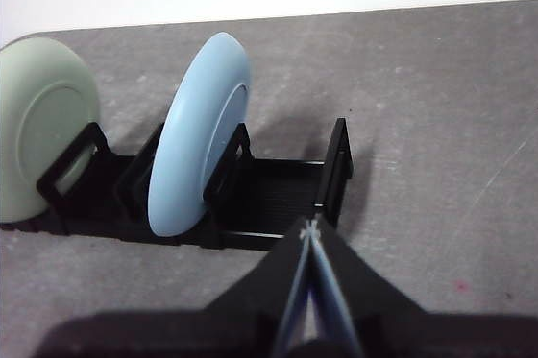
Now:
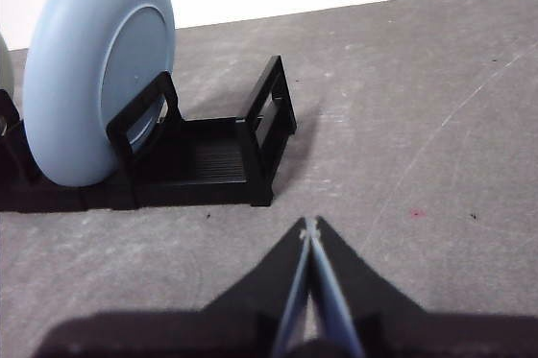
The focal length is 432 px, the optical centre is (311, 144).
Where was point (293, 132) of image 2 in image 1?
[350, 177]
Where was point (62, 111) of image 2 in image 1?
[177, 199]
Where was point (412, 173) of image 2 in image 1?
[458, 240]
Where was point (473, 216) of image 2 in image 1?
[508, 296]
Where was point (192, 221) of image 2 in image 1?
hidden
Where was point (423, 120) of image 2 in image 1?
[469, 178]
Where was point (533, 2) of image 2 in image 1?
out of view
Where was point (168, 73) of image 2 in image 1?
[243, 124]
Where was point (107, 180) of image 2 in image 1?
[198, 227]
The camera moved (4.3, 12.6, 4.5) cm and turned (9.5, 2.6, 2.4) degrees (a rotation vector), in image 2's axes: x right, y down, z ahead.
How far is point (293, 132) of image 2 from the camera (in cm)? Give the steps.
Match in image 1: (350, 177)
Lens distortion: small
With the camera's turn undone = (350, 177) rotated by (-9.5, -2.6, -2.4) degrees = (334, 249)
Parallax in y = 249 - 132 = 117 px
Pixels from centre = 249 - 144 = 105 px
Depth = (focal length * move down - pixels from centre * move ahead) / parallax = (432 * 12.6 - 105 * 4.5) / 117 = (5443.2 - 472.5) / 117 = 4970.7 / 117 = 42.5 cm
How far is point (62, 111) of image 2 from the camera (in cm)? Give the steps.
Match in image 1: (177, 199)
Lens distortion: small
With the camera's turn undone = (177, 199) rotated by (-9.5, -2.6, -2.4) degrees = (154, 282)
Parallax in y = 282 - 111 = 171 px
Pixels from centre = 282 - 144 = 138 px
Depth = (focal length * move down - pixels from centre * move ahead) / parallax = (432 * 12.6 - 138 * 4.5) / 171 = (5443.2 - 621) / 171 = 4822.2 / 171 = 28.2 cm
